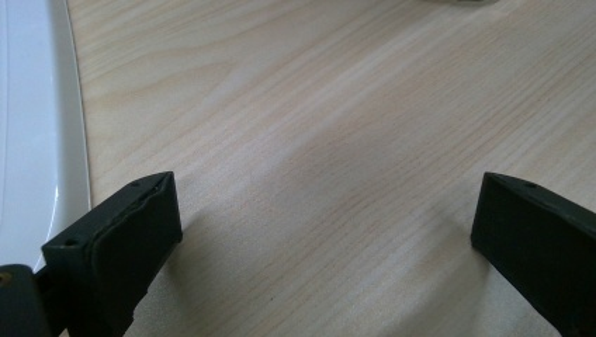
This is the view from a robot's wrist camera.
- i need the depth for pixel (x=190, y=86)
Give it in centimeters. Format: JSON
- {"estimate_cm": 12.8}
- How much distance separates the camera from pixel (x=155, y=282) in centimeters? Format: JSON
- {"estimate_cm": 9.5}
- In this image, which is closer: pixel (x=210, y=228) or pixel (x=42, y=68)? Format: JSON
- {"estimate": "pixel (x=210, y=228)"}
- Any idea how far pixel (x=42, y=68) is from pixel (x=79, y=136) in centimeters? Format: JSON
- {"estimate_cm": 3.8}
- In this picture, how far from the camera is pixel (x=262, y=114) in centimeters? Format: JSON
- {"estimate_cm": 12.1}
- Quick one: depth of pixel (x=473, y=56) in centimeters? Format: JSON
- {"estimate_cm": 13.3}
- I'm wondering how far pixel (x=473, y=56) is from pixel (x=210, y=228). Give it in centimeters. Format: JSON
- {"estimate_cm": 13.1}
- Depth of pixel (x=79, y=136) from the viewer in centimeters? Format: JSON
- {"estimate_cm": 11.5}
